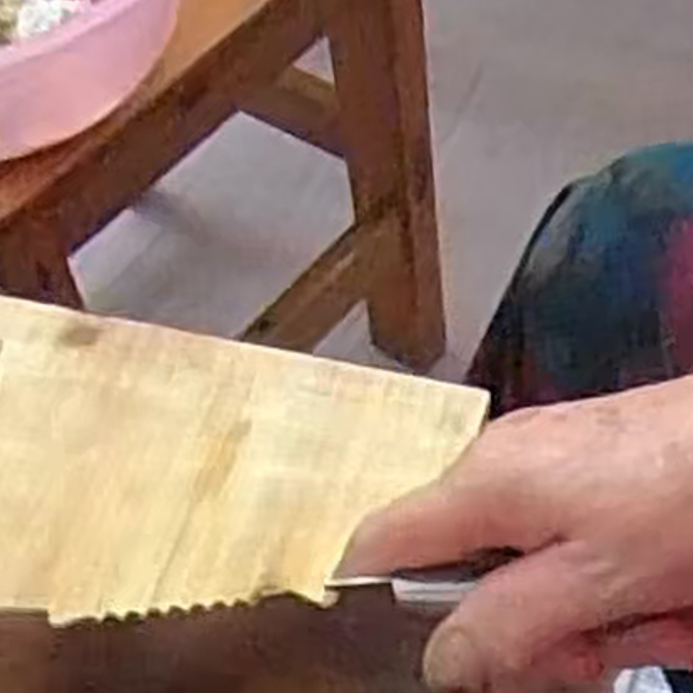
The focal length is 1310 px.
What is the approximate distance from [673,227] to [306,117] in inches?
17.12

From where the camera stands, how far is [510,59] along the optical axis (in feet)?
4.283

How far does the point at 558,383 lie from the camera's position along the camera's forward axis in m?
0.497

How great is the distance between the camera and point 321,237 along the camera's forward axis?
3.812 feet

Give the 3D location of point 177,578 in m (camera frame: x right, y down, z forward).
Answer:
(-0.060, 0.083, 0.460)

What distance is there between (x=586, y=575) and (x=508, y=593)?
0.023 metres

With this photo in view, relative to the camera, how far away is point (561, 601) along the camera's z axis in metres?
0.327

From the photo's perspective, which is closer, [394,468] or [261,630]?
[261,630]

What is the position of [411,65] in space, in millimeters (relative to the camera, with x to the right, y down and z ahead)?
(43, -180, 874)

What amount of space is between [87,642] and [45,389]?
188mm

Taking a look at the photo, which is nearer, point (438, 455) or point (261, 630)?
point (261, 630)

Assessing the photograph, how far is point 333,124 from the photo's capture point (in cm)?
89.9

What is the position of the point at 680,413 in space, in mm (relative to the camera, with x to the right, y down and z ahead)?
(86, 17, 335)

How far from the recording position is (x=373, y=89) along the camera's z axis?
2.857 feet

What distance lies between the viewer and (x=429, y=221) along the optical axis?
3.199 ft

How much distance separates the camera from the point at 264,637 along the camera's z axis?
0.369 meters

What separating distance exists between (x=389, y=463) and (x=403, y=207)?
1.609ft

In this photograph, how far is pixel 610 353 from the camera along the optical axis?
0.488 metres

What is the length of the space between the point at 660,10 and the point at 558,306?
3.349ft

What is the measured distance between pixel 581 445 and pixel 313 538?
154mm

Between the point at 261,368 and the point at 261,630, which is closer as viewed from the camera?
the point at 261,630
